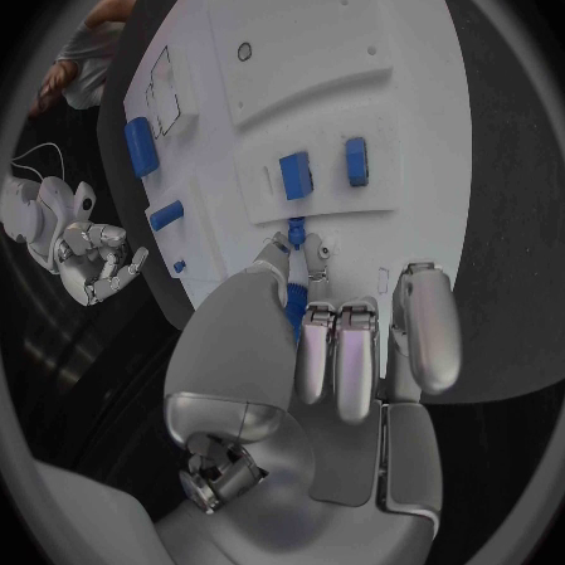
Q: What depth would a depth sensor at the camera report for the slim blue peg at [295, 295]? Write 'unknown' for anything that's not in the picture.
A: ~153 mm.
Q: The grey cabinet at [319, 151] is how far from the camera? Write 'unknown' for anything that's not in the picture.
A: unknown
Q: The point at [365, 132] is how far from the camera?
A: ~78 mm.
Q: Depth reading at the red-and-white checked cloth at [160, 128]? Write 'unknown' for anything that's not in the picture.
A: unknown
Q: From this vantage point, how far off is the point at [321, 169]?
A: ~99 mm.
